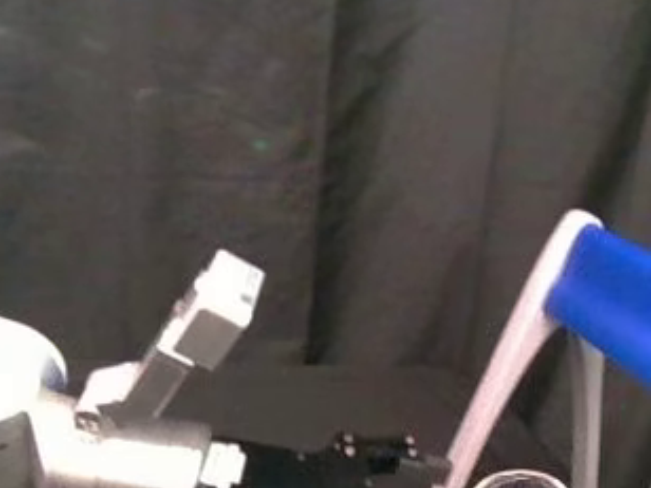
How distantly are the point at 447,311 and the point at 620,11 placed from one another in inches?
15.24

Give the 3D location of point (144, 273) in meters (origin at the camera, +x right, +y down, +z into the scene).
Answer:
(-0.186, 0.034, 0.917)

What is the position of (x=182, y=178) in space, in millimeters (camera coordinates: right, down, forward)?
(-140, -64, 888)

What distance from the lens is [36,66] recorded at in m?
0.837

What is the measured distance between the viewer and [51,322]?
92.1cm

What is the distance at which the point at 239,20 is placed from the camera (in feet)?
2.782

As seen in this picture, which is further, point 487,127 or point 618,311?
point 487,127

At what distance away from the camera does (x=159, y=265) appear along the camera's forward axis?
0.915 metres

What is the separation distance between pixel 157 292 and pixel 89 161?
15.0cm

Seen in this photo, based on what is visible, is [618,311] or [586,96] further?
[586,96]

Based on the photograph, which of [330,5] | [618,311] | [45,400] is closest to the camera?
[45,400]

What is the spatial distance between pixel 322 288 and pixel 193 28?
304 millimetres

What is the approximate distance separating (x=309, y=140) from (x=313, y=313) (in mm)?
202

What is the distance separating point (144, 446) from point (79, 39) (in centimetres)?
48.9

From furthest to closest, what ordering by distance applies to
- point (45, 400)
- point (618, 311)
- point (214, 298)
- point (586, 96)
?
point (586, 96) > point (618, 311) > point (45, 400) > point (214, 298)

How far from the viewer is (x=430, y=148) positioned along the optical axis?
0.927 m

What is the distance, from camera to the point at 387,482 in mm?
730

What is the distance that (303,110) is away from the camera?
885 mm

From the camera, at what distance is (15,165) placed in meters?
0.864

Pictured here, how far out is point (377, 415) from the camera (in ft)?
2.854

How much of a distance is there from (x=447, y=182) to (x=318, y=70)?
188mm

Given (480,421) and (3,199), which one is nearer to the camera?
(480,421)

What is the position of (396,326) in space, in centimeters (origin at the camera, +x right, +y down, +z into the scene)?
(8.6, 9.9, 99.2)
